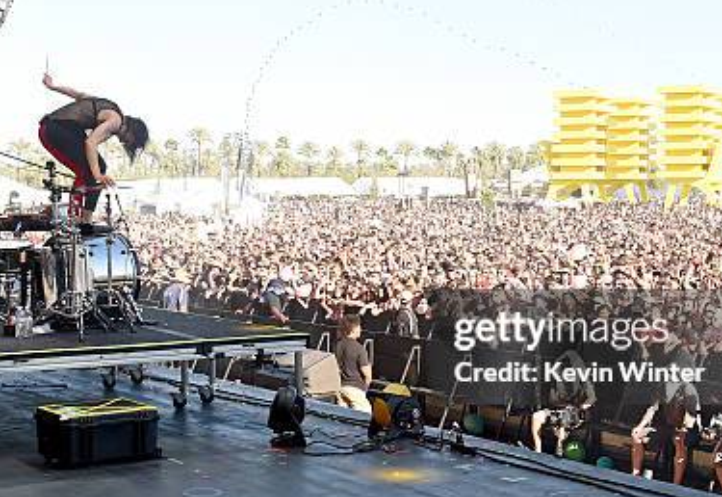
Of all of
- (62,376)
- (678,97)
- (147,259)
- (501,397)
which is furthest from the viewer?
(678,97)

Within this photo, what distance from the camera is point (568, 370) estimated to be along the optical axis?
26.7 ft

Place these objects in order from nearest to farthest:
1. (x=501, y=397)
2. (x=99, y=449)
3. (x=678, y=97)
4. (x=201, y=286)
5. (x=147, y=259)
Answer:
(x=99, y=449)
(x=501, y=397)
(x=201, y=286)
(x=147, y=259)
(x=678, y=97)

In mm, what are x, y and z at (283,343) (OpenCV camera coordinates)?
(-502, 621, 7898)

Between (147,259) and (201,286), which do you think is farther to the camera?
(147,259)

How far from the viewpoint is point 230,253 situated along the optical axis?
2113 centimetres

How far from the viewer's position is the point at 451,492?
6094mm

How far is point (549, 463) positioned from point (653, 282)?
704cm

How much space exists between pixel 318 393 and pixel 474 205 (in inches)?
1863

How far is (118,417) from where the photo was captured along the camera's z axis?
682cm

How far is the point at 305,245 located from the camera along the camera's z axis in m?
23.5

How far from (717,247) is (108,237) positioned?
13.2 metres

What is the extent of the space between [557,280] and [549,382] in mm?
4935

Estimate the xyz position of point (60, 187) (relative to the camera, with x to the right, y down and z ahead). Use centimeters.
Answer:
(-203, -41, 813)

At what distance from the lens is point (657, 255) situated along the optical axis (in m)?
18.4

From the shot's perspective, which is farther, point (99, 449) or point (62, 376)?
point (62, 376)

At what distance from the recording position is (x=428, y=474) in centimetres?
647

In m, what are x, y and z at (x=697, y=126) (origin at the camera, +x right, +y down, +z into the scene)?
(15.03, -5.46, 54.36)

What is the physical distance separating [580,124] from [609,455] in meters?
49.2

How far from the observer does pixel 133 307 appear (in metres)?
8.54

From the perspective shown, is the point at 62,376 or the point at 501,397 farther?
the point at 62,376

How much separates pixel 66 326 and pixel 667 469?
3.97 m

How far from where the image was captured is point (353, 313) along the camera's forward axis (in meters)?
10.8
